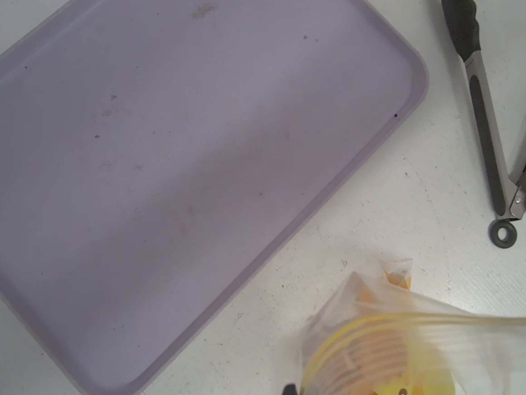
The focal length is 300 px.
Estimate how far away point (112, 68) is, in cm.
27.7
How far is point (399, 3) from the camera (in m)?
0.303
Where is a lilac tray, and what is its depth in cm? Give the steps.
Position in the image: (123, 165)
Opposite edges: (50, 18), (276, 250)
Apparent size = sqrt((276 - 50)^2 + (250 - 18)^2) = 324 px
Real size: about 29.0 cm
Depth = focal length * real size / apparent size = 300 * 29.0 / 324 = 26.9 cm
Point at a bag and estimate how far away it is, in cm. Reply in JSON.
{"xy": [481, 393], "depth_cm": 26.8}
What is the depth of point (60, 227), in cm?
25.5
